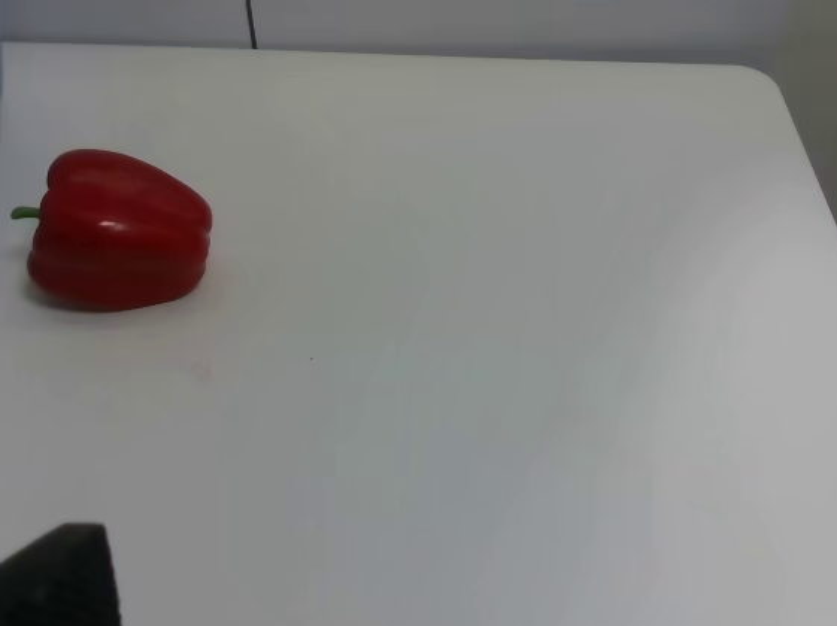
How far does the bell pepper @ (x=121, y=239) sit from the gripper fingertips, in centimeters? Number only.
39.4

